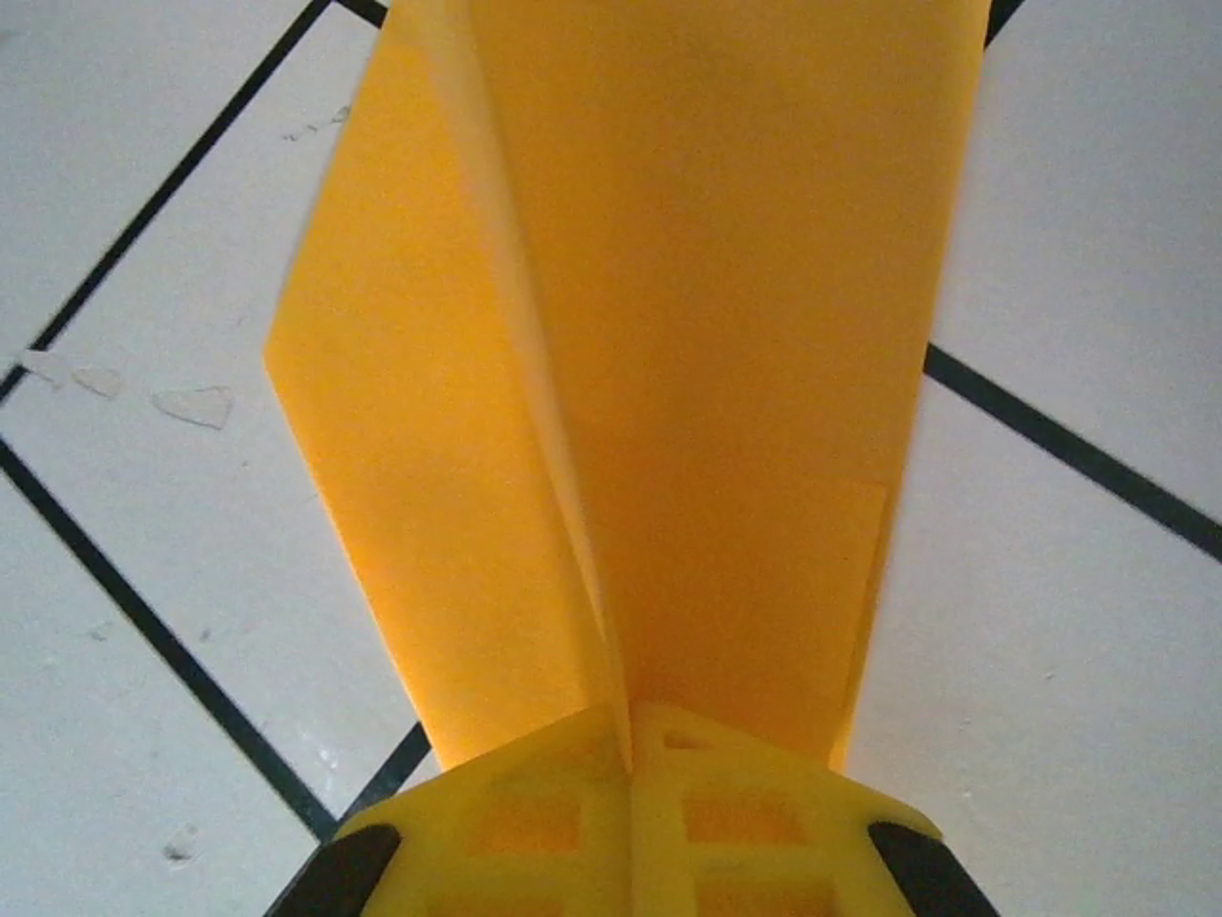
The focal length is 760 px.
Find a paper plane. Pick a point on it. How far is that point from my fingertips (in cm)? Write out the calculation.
Where the fingertips would meet: at (627, 745), depth: about 9.3 cm
Paper plane: at (669, 344), depth: about 10.5 cm
Forward = object depth - fingertip depth = 10.5 - 9.3 = 1.2 cm
Right of the fingertips: about 0.6 cm
Down from the fingertips: about -5.1 cm
Total distance = sqrt(forward^2 + right^2 + down^2) = sqrt(1.2^2 + 0.6^2 + (-5.1)^2) = 5.3 cm
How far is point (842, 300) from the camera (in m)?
0.101
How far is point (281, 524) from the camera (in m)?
0.114
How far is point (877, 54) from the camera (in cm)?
10.5
